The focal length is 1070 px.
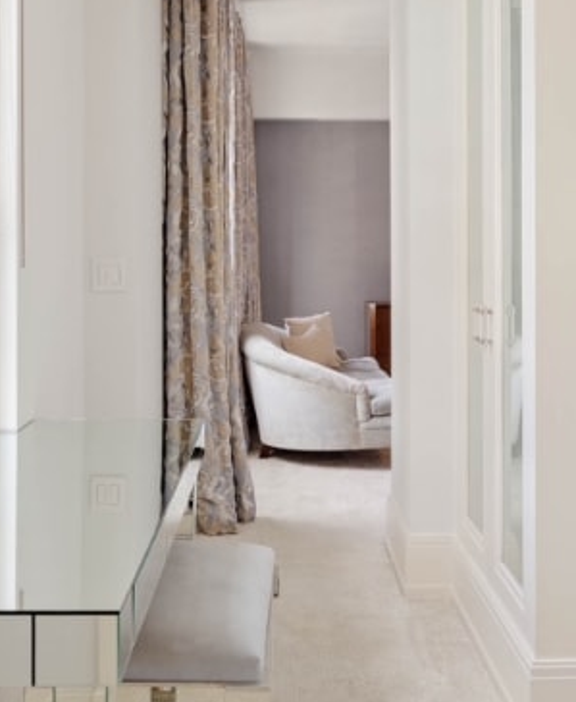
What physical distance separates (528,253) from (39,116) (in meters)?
1.37

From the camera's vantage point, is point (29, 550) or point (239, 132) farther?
point (239, 132)

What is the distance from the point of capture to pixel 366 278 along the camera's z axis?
288 inches

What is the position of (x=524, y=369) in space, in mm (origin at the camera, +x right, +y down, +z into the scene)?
(588, 42, 2669)

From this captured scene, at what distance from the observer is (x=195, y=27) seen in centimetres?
461

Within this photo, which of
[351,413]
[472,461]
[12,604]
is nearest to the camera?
[12,604]

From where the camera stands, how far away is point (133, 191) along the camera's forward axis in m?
3.73

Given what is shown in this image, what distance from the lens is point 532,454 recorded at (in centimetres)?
257

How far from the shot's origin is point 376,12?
18.8 ft

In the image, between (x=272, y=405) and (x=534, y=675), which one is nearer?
(x=534, y=675)

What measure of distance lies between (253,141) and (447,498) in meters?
3.81

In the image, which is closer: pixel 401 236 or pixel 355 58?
pixel 401 236

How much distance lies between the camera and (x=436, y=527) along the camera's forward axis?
12.1 feet

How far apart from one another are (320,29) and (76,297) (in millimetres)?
3327

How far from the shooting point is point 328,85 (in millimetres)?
6923

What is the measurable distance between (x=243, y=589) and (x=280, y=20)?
4.43m

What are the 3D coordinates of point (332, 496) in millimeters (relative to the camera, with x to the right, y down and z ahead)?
(213, 682, 5225)

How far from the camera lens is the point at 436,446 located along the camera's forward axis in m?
3.68

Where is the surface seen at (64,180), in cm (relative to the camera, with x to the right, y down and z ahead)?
(-70, -53, 331)

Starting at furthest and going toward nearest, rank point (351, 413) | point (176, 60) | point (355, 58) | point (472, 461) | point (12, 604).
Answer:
point (355, 58) > point (351, 413) > point (176, 60) > point (472, 461) > point (12, 604)

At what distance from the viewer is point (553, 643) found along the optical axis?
2.58 m

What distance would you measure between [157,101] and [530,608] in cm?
260

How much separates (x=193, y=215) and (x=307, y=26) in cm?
206
